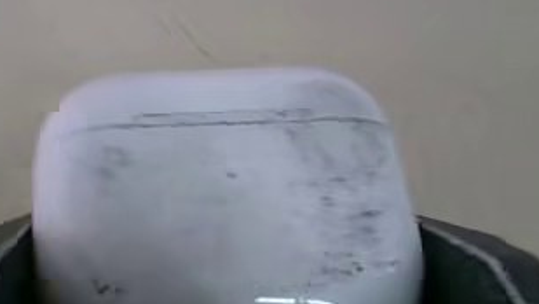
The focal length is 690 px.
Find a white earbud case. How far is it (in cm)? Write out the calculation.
Position in the image: (227, 224)
Edges: (34, 236), (412, 210)
Size in pixels = sqrt((412 - 34)^2 + (236 - 210)^2) = 379 px
True size ≈ 4.7 cm
Depth = focal length * true size / size in pixels = 690 * 4.7 / 379 = 8.6 cm
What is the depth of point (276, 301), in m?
0.079
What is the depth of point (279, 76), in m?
0.094
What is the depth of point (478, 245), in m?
0.080
